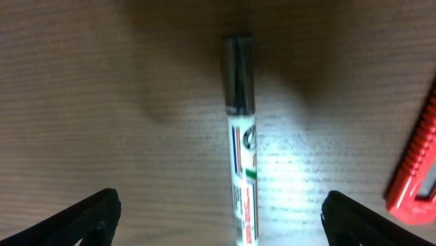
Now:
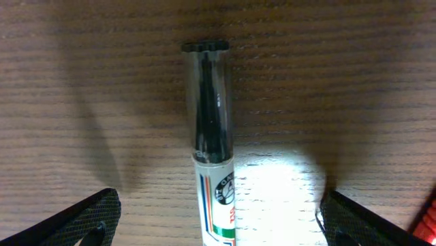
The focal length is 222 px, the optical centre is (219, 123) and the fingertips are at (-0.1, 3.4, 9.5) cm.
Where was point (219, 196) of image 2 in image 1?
[245, 142]
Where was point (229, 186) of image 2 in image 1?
[253, 134]
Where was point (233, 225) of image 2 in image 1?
[255, 168]
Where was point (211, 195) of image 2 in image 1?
[239, 141]
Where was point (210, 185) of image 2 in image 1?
[239, 133]
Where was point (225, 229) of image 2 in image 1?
[249, 171]
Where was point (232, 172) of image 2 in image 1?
[255, 124]
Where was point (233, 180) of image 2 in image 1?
[254, 131]
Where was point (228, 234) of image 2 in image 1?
[251, 175]
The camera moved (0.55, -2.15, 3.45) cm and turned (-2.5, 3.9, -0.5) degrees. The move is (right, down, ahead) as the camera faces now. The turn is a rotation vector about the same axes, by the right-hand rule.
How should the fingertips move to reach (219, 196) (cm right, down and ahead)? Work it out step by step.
In image 1: (245, 142)
Lens distortion: small
With the camera's turn undone = (245, 142) rotated by (2.5, -3.9, 0.5) degrees = (230, 132)
Parallax in y = 132 - 196 = -64 px
Pixels from centre = 132 - 123 = 9 px
Depth = (focal length * move down - pixels from centre * move ahead) / parallax = (222 * (-2.15) - 9 * 3.45) / (-64) = (-477.3 - 31.05) / (-64) = -508.35 / (-64) = 7.9 cm
Right of the camera = (x - centre x) * depth / focal length = (219 - 219) * 7.9 / 222 = 0.0 cm
Down from the camera = (y - centre y) * depth / focal length = (196 - 123) * 7.9 / 222 = 2.6 cm
From the fingertips = (right, down, depth) - fingertips = (0.0, 2.6, 7.9) - (-0.1, 3.4, 9.5) = (0.1, -0.8, -1.6) cm
Between the fingers? maybe
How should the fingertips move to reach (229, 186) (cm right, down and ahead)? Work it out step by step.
In image 1: (253, 134)
Lens distortion: small
With the camera's turn undone = (253, 134) rotated by (2.5, -3.9, 0.5) degrees = (238, 124)
Parallax in y = 124 - 186 = -62 px
Pixels from centre = 124 - 123 = 1 px
Depth = (focal length * move down - pixels from centre * move ahead) / parallax = (222 * (-2.15) - 1 * 3.45) / (-62) = (-477.3 - 3.45) / (-62) = -480.75 / (-62) = 7.8 cm
Right of the camera = (x - centre x) * depth / focal length = (229 - 219) * 7.8 / 222 = 0.4 cm
Down from the camera = (y - centre y) * depth / focal length = (186 - 123) * 7.8 / 222 = 2.2 cm
From the fingertips = (right, down, depth) - fingertips = (0.4, 2.2, 7.8) - (-0.1, 3.4, 9.5) = (0.5, -1.2, -1.7) cm
Between the fingers? no
